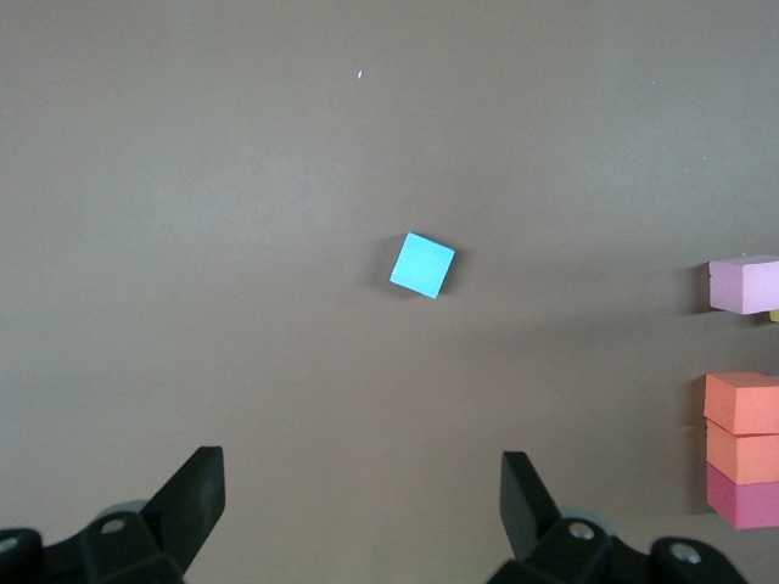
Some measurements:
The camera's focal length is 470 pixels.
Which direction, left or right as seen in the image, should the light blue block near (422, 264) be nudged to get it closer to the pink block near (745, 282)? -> Right.
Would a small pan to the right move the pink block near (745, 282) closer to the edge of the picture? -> No.
